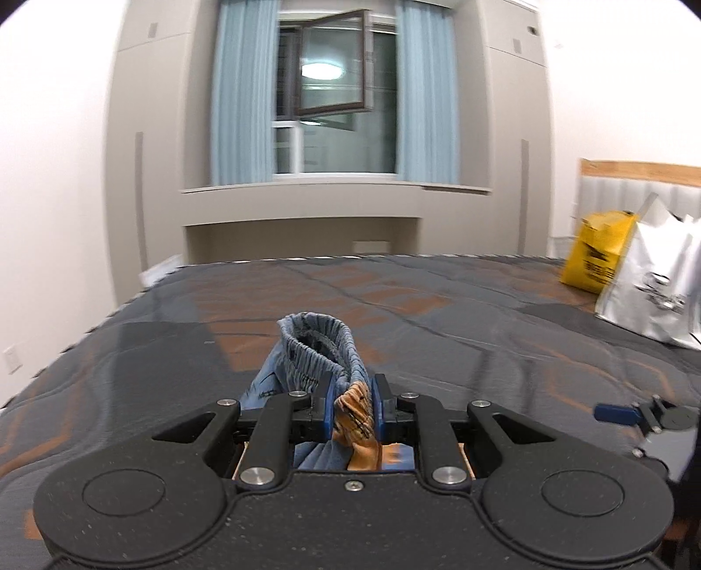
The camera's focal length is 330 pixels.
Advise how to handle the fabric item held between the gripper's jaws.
Grip it firmly and lift slowly

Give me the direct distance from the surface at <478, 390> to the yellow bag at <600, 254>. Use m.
0.68

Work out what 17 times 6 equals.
102

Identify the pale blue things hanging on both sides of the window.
They are curtains.

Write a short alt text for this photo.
Gripper holding clothing above a bed

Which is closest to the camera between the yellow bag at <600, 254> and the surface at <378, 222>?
yellow bag at <600, 254>

